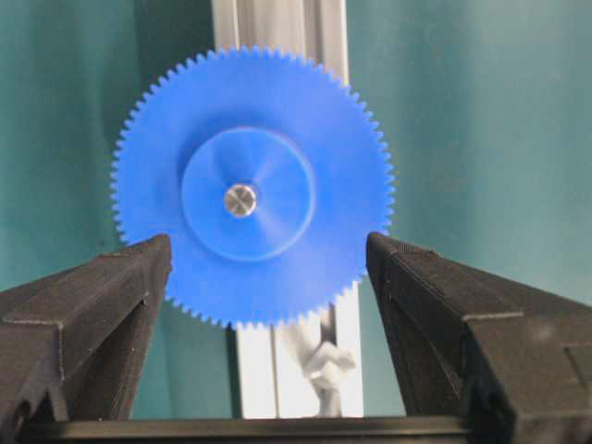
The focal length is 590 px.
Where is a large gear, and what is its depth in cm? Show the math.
Position in the image: (278, 254)
Edges: (113, 185), (388, 185)
Size in pixels = 388 - 113 = 275 px
Actual size ≈ 12.4 cm
Depth = focal length × actual size / size in pixels = 590 × 12.4 / 275 = 26.6 cm
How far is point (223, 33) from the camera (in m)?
0.281
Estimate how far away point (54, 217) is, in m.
0.324
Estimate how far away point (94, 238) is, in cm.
32.3
